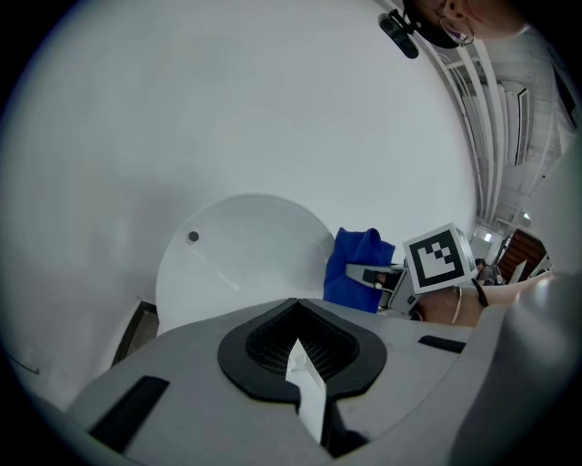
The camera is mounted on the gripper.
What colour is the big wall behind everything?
White or pale grey.
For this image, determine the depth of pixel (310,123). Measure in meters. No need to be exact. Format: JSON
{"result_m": 0.38}
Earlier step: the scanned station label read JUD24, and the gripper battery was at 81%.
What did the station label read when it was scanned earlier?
The station label read JUD24.
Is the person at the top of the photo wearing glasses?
Yes, they are.
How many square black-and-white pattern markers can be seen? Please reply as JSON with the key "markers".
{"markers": 1}
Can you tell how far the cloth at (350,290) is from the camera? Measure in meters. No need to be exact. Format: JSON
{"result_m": 0.23}
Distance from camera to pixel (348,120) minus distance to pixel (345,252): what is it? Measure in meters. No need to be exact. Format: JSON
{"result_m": 0.18}
